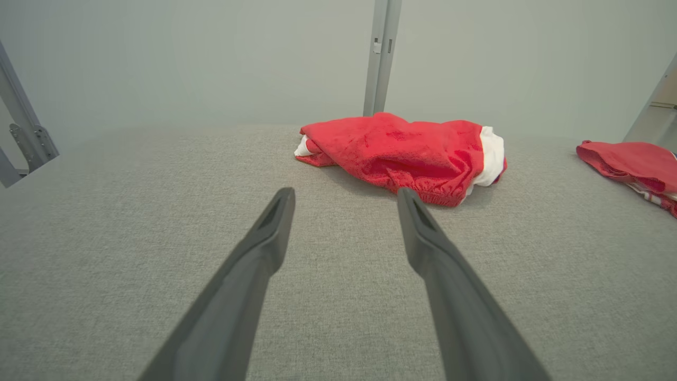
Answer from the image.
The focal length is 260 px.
how far is the surface at [386, 282] from the surface at [90, 194] in real life
Round it.
Answer: Roughly 34 centimetres in a straight line.
Report the depth value at the surface at [204, 23]. Round it.
Answer: 65 centimetres or so.
Please determine how far apart the surface at [167, 266] and the surface at [571, 348] are. Round it.
Answer: Around 33 centimetres, point to point.
how far away is the surface at [377, 105] from the surface at [204, 23]
Round it.
Answer: 52 centimetres or so.
Does the surface at [167, 266] lie beyond 14 centimetres of the camera?
Answer: yes
Which one is closer up, the surface at [93, 73] or the surface at [90, 194]?
Answer: Going with the surface at [90, 194].
